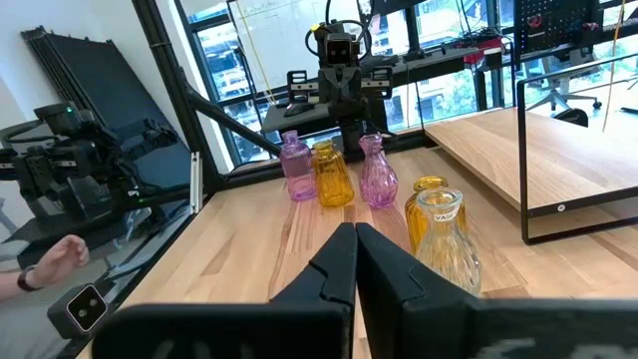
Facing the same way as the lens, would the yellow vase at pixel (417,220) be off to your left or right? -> Right.
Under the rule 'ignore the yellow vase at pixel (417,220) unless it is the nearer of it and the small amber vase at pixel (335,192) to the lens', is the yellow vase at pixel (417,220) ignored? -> No.
